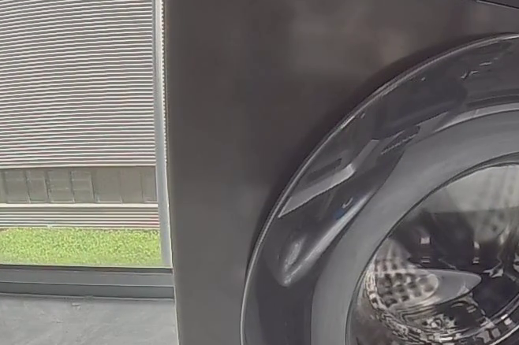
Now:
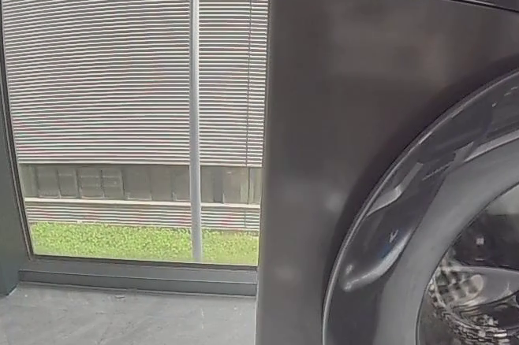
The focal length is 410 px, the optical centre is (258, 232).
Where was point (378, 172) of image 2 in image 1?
[294, 168]
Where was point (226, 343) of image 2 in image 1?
out of view
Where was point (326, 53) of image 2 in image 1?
[231, 45]
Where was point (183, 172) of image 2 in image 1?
[151, 173]
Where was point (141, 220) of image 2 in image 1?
[101, 226]
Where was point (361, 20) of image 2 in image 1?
[268, 8]
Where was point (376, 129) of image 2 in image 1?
[290, 124]
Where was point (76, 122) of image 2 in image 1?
[33, 127]
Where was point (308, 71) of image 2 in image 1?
[214, 64]
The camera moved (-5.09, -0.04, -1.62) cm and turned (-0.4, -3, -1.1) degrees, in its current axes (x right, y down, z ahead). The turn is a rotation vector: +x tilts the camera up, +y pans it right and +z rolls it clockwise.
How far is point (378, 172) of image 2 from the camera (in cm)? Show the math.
In image 1: (294, 168)
Lens distortion: small
Without the rotation = (294, 168) rotated by (0.4, 3, 1.1) degrees = (317, 166)
Parallax in x = 317 − 378 = -61 px
Pixels from centre = 317 − 258 = 59 px
Depth = (focal length × move right − pixels from centre × move ahead) ÷ parallax = (410 × (-5.09) − 59 × (-1.62)) ÷ (-61) = (-2086.9 − (-95.58)) ÷ (-61) = -1991.32 ÷ (-61) = 32.6 cm
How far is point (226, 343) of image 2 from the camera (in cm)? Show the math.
In image 1: out of view, so can't triangulate
Estimated depth ≈ 100.1 cm
